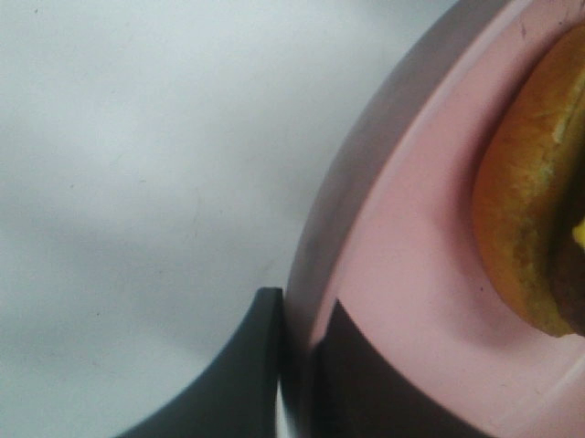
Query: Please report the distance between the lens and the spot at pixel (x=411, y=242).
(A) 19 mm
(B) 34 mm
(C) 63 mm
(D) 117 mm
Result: D
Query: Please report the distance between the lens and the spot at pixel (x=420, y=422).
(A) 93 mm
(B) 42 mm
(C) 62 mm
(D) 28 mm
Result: C
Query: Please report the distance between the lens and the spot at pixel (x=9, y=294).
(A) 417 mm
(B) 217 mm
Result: B
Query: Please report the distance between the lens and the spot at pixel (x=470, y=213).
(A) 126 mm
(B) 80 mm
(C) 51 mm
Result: A
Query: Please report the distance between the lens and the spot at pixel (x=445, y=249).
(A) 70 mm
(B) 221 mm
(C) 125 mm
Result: C
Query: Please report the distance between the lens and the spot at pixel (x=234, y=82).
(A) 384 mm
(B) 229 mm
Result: B
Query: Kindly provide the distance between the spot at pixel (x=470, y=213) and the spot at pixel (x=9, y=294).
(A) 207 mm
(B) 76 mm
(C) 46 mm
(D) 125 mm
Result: A
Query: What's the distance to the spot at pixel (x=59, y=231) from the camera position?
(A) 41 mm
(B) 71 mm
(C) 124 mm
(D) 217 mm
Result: D
